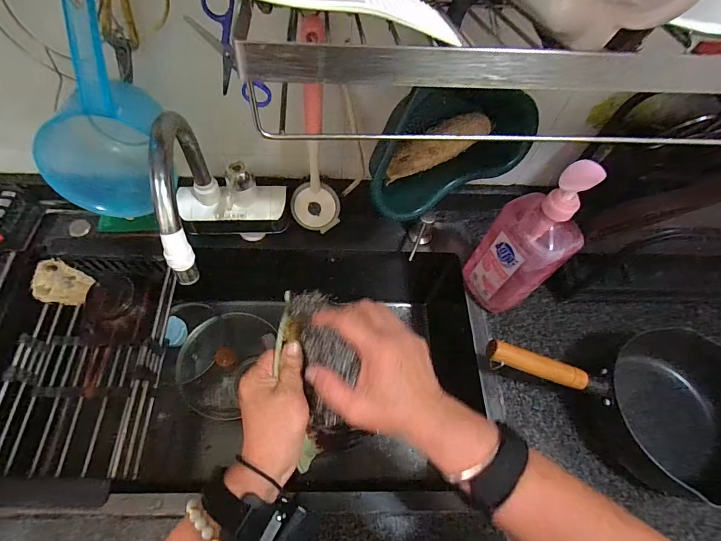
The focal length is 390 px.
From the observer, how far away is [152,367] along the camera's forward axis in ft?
1.96

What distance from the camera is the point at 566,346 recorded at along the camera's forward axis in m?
0.61

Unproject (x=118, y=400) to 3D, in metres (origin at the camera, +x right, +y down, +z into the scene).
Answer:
(-0.381, 0.205, 0.588)

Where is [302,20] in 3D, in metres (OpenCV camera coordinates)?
(-0.061, -0.260, 0.409)

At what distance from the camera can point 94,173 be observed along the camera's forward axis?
439 mm

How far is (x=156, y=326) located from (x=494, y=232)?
542 millimetres

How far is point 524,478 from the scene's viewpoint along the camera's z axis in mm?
288

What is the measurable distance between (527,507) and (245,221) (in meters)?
0.48

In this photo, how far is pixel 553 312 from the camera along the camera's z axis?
62.3 centimetres

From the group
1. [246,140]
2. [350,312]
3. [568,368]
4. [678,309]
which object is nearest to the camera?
[350,312]

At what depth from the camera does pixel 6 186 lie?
23.43 inches

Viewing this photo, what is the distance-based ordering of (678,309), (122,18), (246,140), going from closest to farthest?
(122,18) → (246,140) → (678,309)

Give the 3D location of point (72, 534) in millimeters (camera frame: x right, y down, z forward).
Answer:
(-336, 308, 430)

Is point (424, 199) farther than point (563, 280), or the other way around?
point (563, 280)

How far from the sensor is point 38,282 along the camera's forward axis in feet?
1.81

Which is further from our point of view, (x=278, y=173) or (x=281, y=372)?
(x=278, y=173)

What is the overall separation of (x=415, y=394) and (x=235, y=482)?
0.512 feet

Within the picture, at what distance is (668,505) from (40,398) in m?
0.89

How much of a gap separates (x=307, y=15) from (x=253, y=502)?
1.508 ft

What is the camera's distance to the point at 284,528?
31.4cm

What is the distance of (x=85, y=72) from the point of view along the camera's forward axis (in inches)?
12.88

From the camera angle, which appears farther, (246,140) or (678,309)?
(678,309)

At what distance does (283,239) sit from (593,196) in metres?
0.50
